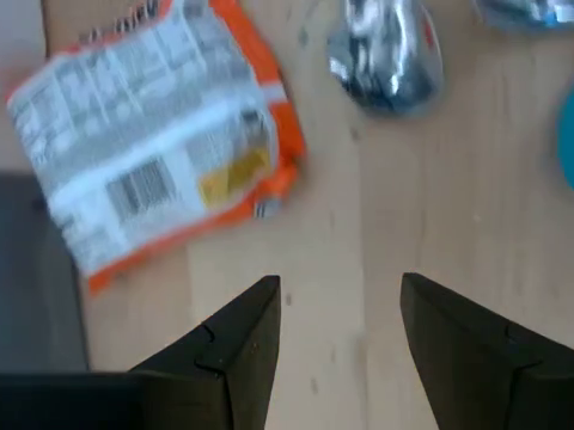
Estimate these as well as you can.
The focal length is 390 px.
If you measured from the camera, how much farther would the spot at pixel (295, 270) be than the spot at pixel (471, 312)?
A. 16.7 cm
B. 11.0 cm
B. 11.0 cm
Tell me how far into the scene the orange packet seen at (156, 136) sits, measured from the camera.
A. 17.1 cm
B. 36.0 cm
A. 17.1 cm
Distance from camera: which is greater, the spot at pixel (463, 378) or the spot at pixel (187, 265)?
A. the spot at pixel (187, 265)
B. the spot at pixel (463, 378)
A. the spot at pixel (187, 265)
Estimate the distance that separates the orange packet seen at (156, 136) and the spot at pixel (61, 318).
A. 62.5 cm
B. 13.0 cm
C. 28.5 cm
B. 13.0 cm
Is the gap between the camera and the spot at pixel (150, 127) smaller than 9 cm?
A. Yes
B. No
B. No
